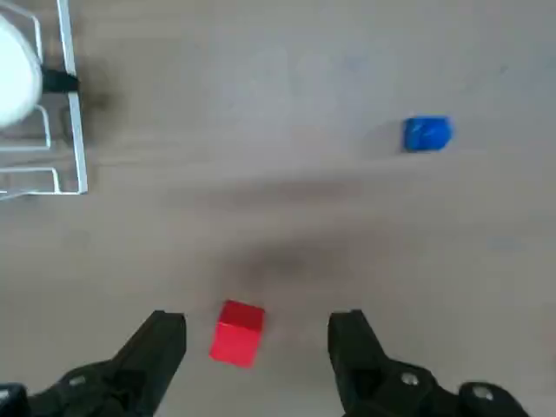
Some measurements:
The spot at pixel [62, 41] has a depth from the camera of 34 centimeters.
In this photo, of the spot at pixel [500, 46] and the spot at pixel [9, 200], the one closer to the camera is the spot at pixel [500, 46].
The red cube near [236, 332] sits 36 centimeters from the camera.
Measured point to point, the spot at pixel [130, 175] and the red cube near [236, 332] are 21 centimeters apart.
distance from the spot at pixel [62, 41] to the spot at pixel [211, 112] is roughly 17 centimeters
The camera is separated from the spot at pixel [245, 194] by 37 centimeters.
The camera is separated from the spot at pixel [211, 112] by 35 centimeters.
